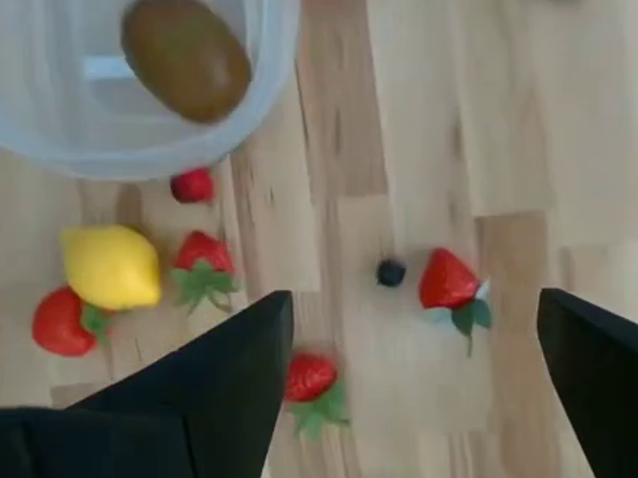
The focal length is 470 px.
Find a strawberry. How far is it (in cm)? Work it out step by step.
Position in the image: (203, 268)
Endpoints: (205, 233), (205, 298)
Size in the image = 298 − 233 = 65 px
True size ≈ 3.5 cm
Distance = focal length × true size / size in the image = 470 × 3.5 / 65 = 25.3 cm
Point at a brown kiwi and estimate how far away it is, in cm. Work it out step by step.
Position in the image: (184, 51)
Endpoints: (149, 89), (220, 18)
Size in the image = √((220 − 149)² + (89 − 18)²) = 100 px
True size ≈ 5.0 cm
Distance = focal length × true size / size in the image = 470 × 5.0 / 100 = 23.5 cm
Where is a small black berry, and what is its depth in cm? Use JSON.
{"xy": [391, 270], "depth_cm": 25.4}
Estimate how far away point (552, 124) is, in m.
0.254
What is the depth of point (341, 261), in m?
0.267
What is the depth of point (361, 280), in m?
0.267
